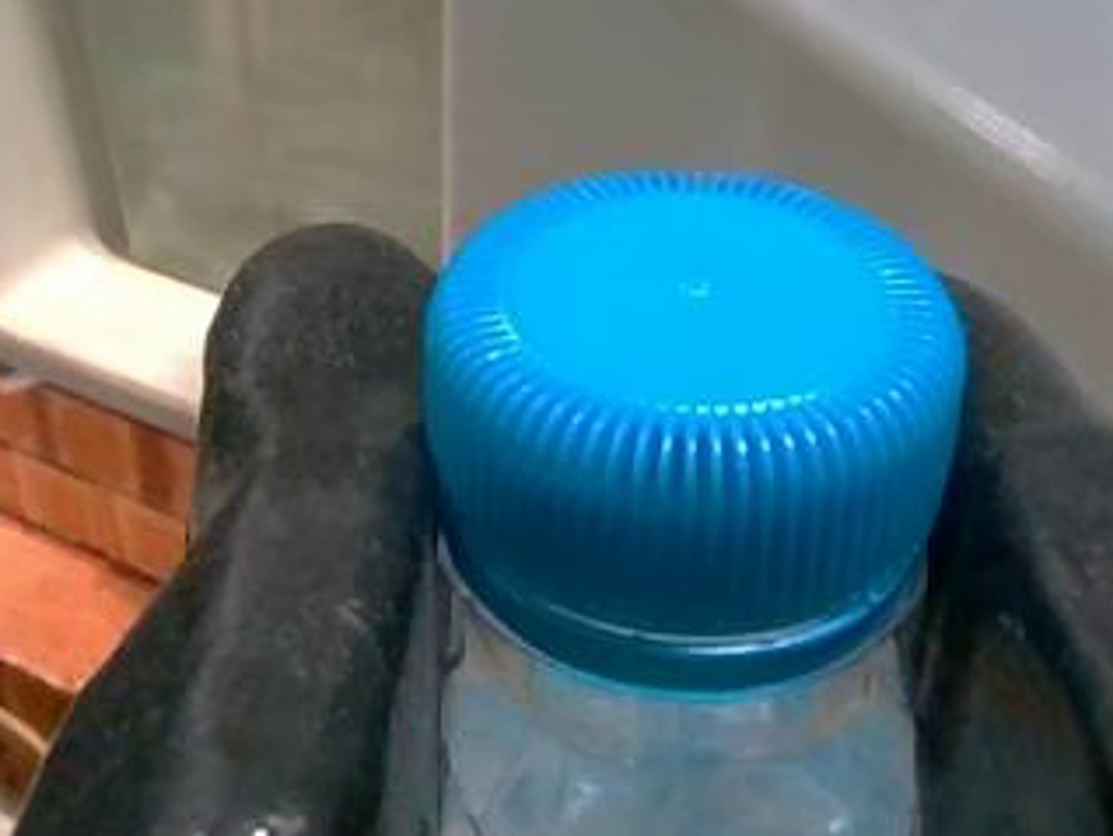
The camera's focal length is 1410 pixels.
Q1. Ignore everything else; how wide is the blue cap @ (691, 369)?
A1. 0.027 m

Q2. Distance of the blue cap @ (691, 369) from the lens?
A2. 0.069 m

